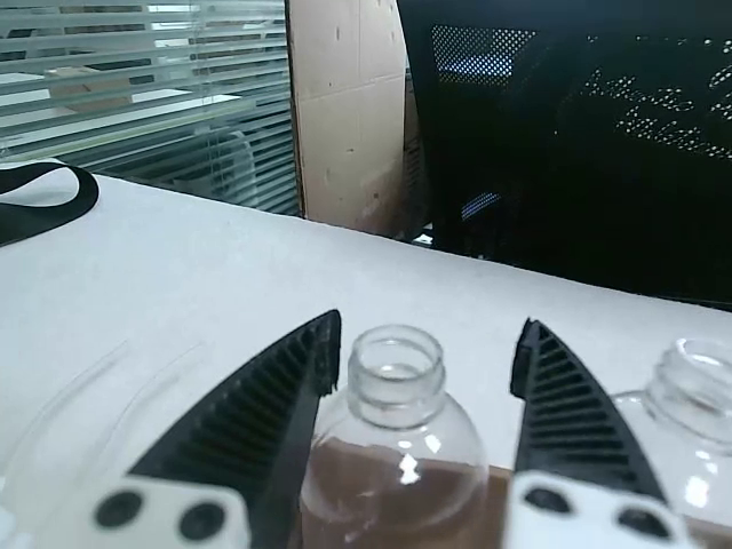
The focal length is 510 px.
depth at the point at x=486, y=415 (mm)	259
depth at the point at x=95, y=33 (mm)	754
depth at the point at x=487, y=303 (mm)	361
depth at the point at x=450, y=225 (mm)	555
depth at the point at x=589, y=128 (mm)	420
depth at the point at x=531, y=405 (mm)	106
